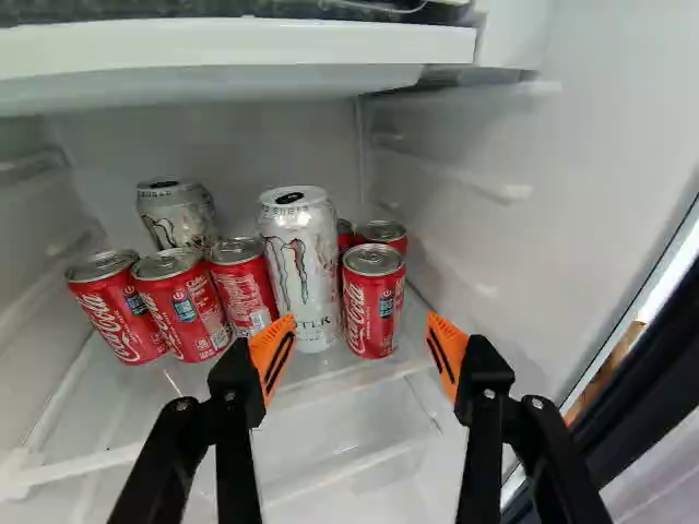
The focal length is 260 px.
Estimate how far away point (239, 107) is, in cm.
34.5
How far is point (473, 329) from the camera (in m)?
0.255
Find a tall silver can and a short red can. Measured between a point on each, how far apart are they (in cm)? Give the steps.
Tall silver can: at (299, 268), depth ~ 21.4 cm
Short red can: at (371, 300), depth ~ 22.0 cm
Difference across the image ~ 6.6 cm
Depth difference = 22.0 - 21.4 = 0.6 cm
Straight-line distance = sqrt(difference across the image**2 + depth difference**2) = sqrt(6.6**2 + 0.6**2) = 6.6 cm
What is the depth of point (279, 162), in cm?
39.5
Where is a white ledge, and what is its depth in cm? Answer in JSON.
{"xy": [230, 50], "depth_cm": 10.9}
